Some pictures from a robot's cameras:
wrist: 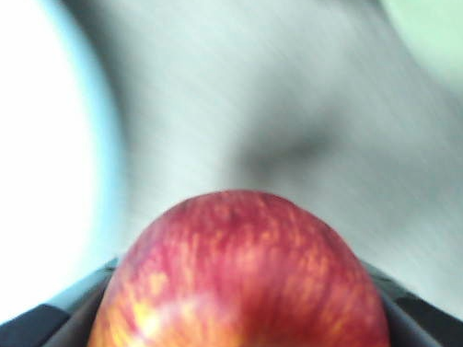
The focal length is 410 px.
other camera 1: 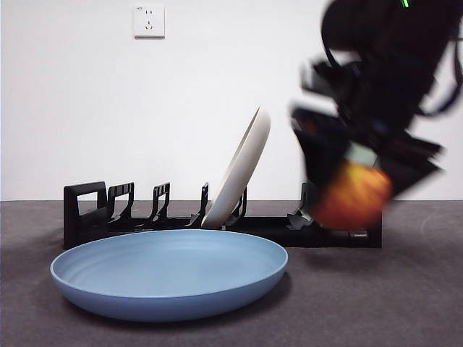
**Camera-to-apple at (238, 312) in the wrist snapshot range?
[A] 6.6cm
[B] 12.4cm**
[A] 6.6cm

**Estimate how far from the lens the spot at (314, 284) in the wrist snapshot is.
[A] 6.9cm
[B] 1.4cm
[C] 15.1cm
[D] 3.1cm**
[A] 6.9cm

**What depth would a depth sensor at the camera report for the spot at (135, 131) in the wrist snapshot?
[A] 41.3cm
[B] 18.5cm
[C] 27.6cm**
[B] 18.5cm

